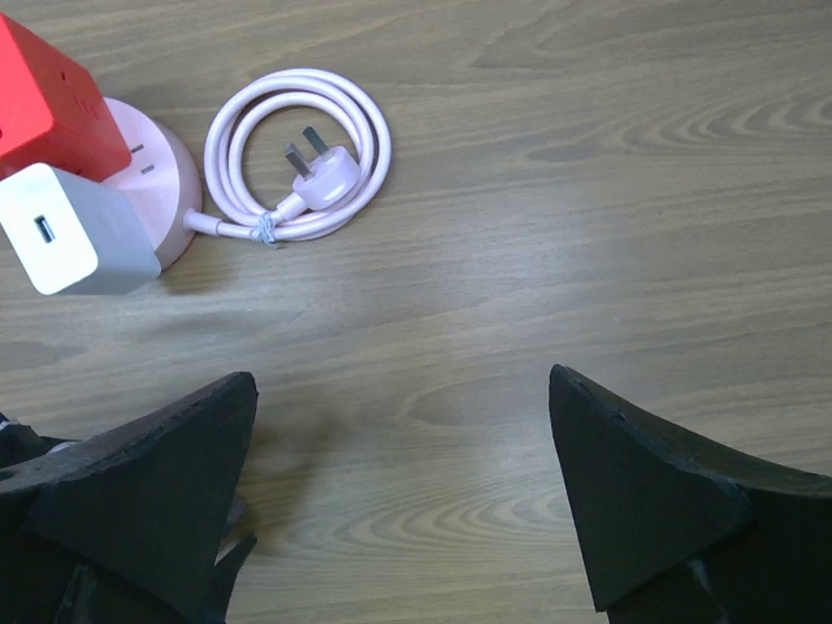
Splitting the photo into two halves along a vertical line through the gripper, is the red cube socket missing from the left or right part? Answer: right
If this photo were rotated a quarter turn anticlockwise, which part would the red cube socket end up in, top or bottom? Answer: bottom
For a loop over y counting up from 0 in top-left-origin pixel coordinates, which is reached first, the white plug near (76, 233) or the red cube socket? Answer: the red cube socket
